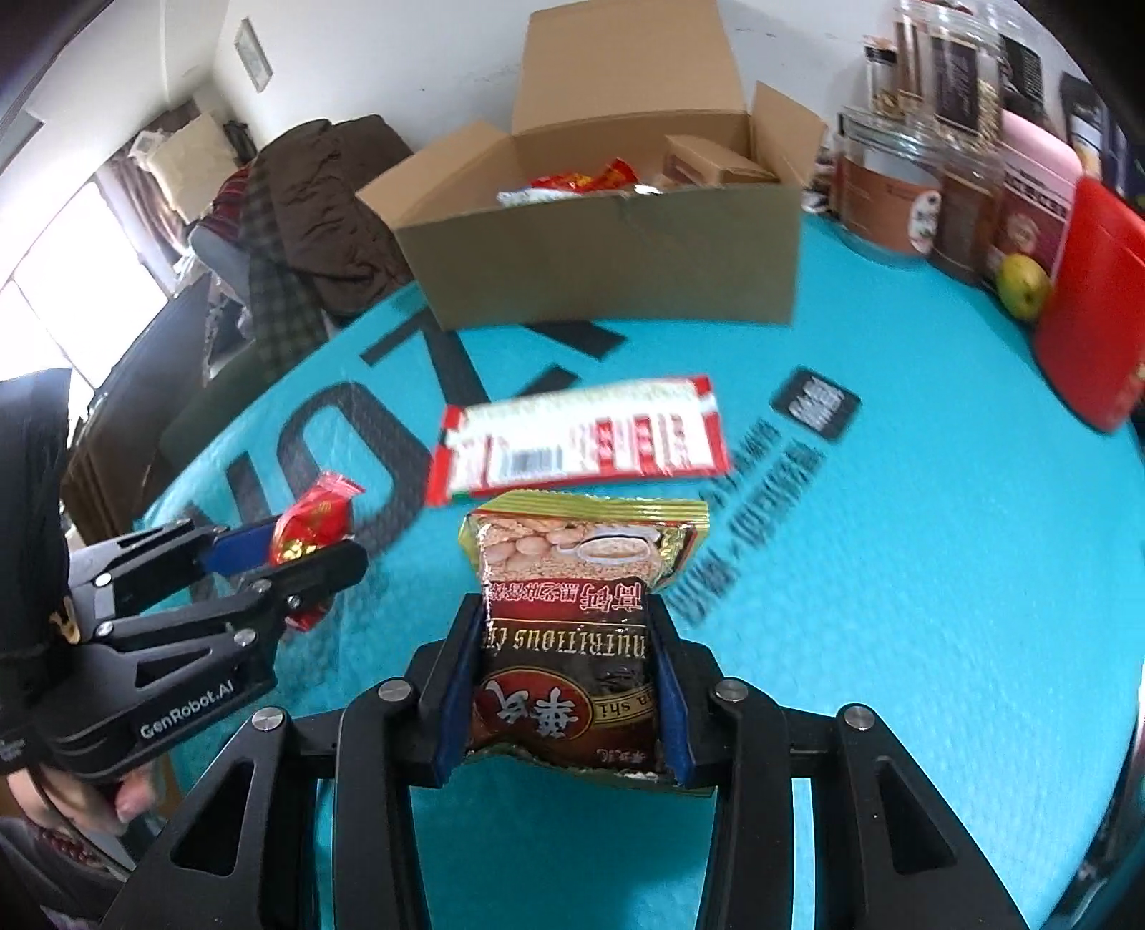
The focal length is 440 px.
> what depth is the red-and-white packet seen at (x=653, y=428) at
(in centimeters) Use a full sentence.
The red-and-white packet seen at (x=653, y=428) has a depth from the camera of 18.8 cm.
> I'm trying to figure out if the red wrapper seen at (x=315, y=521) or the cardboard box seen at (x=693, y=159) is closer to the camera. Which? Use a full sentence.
Between the red wrapper seen at (x=315, y=521) and the cardboard box seen at (x=693, y=159), the lens is nearest to the red wrapper.
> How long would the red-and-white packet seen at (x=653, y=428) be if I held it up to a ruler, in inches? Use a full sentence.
Measured along its longest side, the red-and-white packet seen at (x=653, y=428) is about 5.4 in.
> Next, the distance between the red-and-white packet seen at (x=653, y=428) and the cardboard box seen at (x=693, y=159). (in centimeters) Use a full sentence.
The Euclidean distance from the red-and-white packet seen at (x=653, y=428) to the cardboard box seen at (x=693, y=159) measures 20.8 cm.
